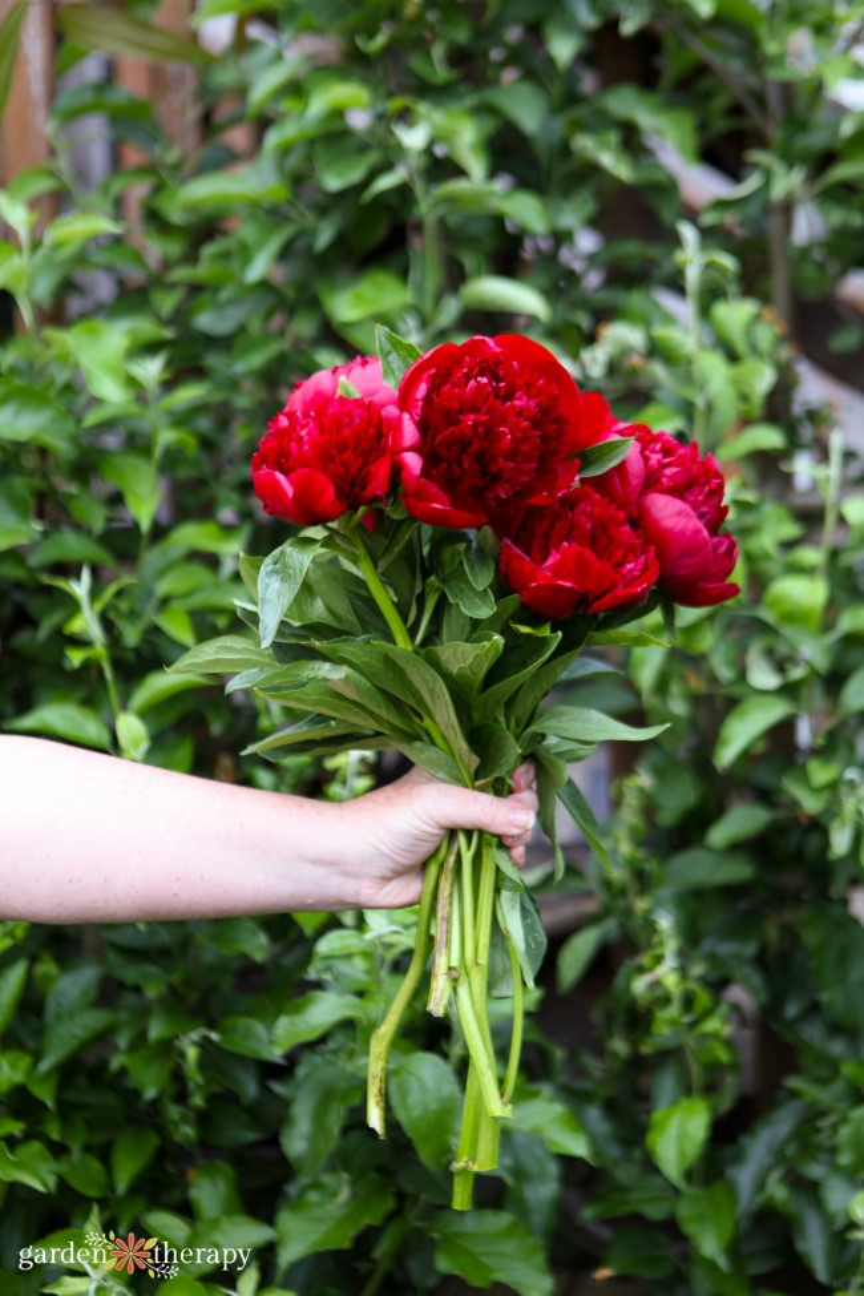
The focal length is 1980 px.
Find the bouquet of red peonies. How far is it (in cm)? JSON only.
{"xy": [469, 621], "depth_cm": 109.7}
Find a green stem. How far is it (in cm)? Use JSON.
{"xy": [400, 1001], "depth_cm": 108.7}
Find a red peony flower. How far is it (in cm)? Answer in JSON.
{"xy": [492, 430], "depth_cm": 98.9}
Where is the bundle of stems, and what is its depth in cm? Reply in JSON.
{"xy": [463, 990], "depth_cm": 107.0}
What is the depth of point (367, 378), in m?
1.07
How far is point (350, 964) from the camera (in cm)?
138.4
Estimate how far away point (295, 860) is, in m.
1.11
